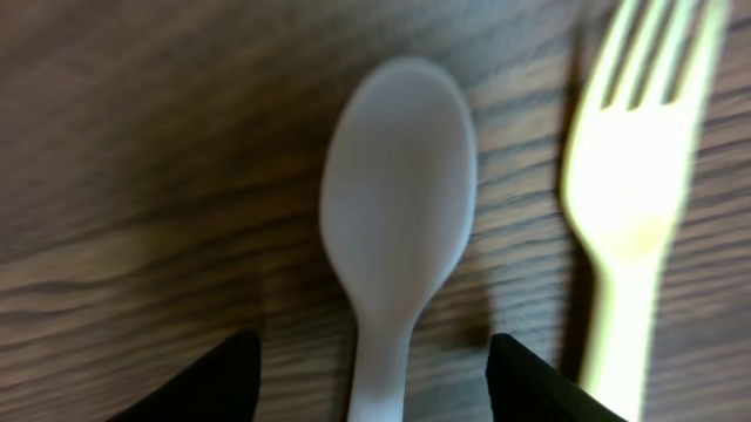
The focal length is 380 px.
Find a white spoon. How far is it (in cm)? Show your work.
Location: (400, 175)
Endpoints: (324, 240), (467, 240)
Span in the image = 467 - 324 = 143 px
True span ≈ 3.3 cm
Distance from the camera = focal length × true span / span in the image = 380 × 3.3 / 143 = 8.8 cm
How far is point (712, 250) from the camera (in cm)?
9.1
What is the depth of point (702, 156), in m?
0.084
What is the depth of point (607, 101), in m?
0.077
